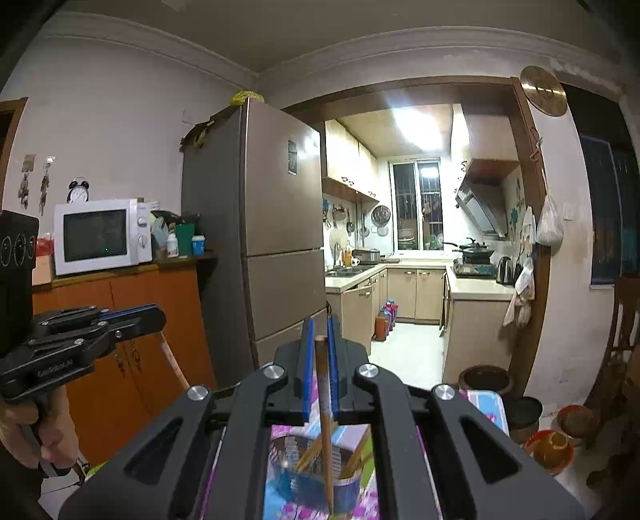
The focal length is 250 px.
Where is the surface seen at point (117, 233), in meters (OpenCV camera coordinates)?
(-0.711, -0.110, 0.629)

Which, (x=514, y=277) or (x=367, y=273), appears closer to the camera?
(x=514, y=277)

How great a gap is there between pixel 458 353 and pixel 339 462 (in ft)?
4.932

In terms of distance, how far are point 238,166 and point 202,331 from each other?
74.4cm

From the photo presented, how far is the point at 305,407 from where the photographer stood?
2.62 inches

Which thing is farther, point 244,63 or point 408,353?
point 408,353

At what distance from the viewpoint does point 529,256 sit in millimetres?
1034

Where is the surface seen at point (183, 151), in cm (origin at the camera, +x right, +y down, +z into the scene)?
(-82.4, -68.1, 119.0)

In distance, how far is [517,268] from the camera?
1.356 m

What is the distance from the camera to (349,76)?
1.272m

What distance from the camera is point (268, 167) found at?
982mm

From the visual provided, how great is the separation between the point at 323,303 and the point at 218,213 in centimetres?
75.8

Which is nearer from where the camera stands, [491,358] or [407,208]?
[491,358]

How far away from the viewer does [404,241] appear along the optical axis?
11.413 ft

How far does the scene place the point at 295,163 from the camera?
1.131 m

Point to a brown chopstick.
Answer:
[325,416]

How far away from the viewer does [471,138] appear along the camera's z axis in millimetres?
1233

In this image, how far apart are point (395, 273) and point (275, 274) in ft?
7.593
